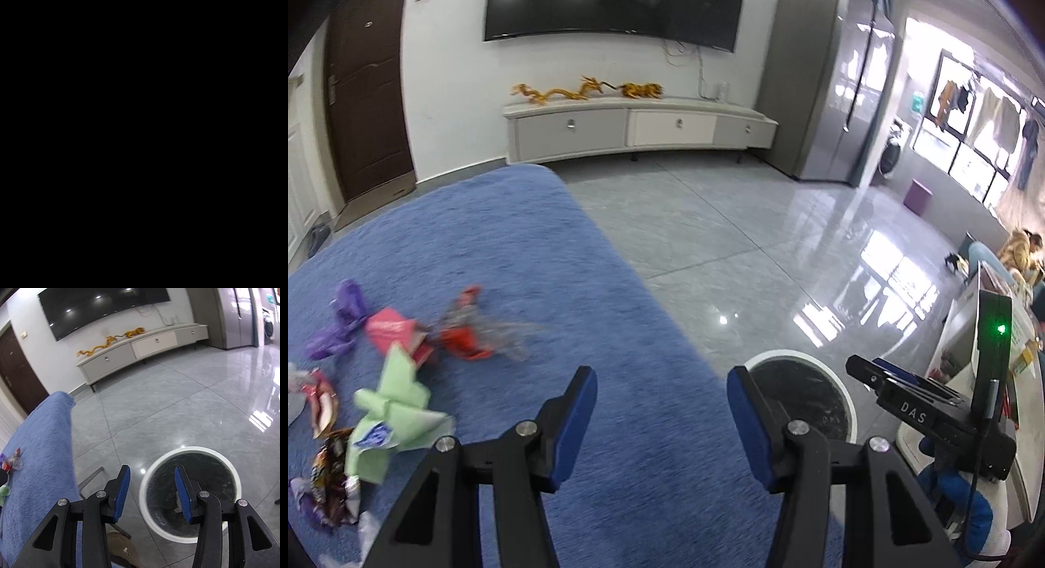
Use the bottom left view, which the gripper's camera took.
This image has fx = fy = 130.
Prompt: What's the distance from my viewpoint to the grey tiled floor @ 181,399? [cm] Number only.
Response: 89

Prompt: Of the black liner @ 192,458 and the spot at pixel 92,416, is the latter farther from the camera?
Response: yes

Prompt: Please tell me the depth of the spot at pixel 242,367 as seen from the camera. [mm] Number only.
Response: 971

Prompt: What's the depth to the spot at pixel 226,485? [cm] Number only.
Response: 26

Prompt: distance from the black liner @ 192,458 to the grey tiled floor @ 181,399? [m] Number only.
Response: 0.63

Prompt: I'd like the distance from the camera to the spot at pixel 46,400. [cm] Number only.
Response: 43

